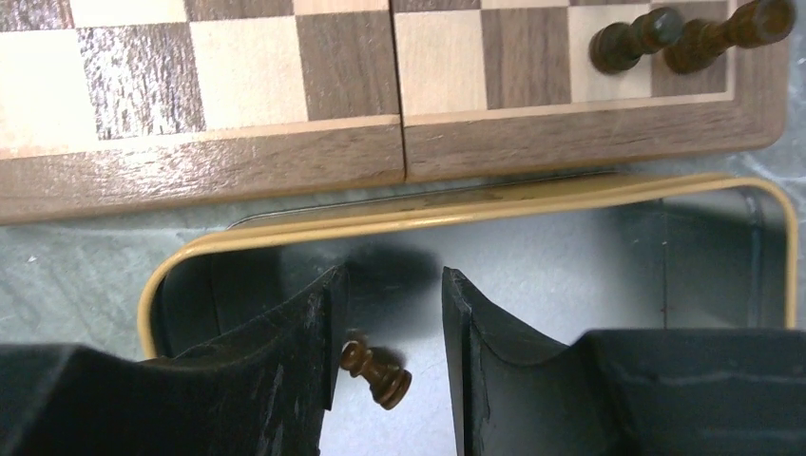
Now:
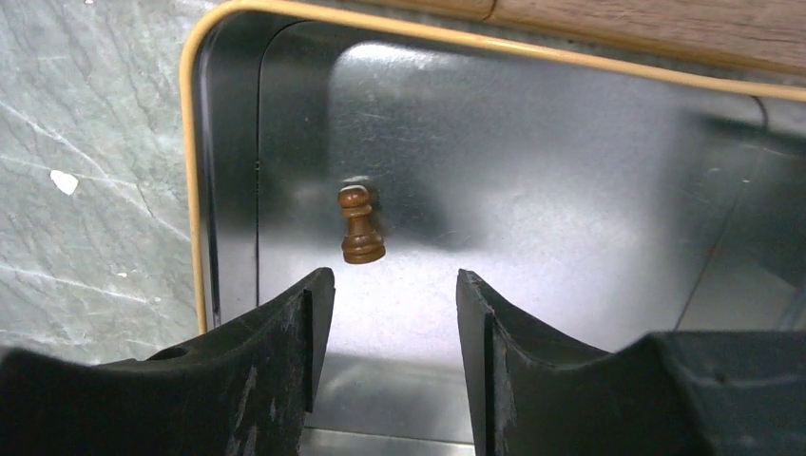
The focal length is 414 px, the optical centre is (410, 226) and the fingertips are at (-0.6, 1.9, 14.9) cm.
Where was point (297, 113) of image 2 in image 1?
[254, 303]
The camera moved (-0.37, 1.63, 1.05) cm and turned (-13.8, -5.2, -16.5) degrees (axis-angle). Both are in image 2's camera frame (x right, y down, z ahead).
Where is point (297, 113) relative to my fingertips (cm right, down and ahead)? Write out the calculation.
In image 1: (254, 303)
Lens distortion: small
Corrected for the turn = (254, 303) rotated by (13.8, 5.2, 16.5) degrees = (295, 162)
Disparity in y = 162 − 113 = 49 px
Pixels from centre = 162 − 226 = -64 px
Depth = (focal length × move down − pixels from centre × move ahead) ÷ disparity = (414 × 1.63 − (-64) × 1.05) ÷ 49 = (674.82 − (-67.2)) ÷ 49 = 742.02 ÷ 49 = 15.1 cm
Right of the camera = (x − centre x) × depth ÷ focal length = (297 − 410) × 15.1 ÷ 414 = -4.1 cm
Down from the camera = (y − centre y) × depth ÷ focal length = (113 − 226) × 15.1 ÷ 414 = -4.1 cm
From the fingertips = (right, down, depth) − fingertips = (-4.1, -4.1, 15.1) − (-0.6, 1.9, 14.9) = (-3.5, -6.0, 0.2) cm
Would closing now pinch that exact spot? no
